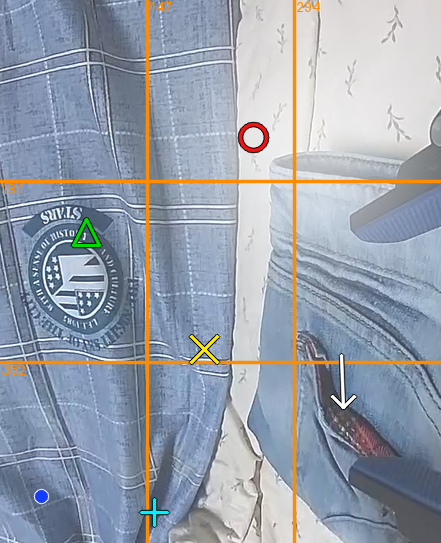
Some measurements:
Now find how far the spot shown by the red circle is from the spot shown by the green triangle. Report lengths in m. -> 0.190 meters
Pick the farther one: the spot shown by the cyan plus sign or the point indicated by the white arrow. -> The spot shown by the cyan plus sign
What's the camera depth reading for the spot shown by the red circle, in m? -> 0.373 meters
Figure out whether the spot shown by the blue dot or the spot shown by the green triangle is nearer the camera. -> The spot shown by the green triangle
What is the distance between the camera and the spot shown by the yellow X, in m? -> 0.443 meters
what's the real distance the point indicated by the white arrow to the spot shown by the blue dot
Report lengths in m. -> 0.492 meters
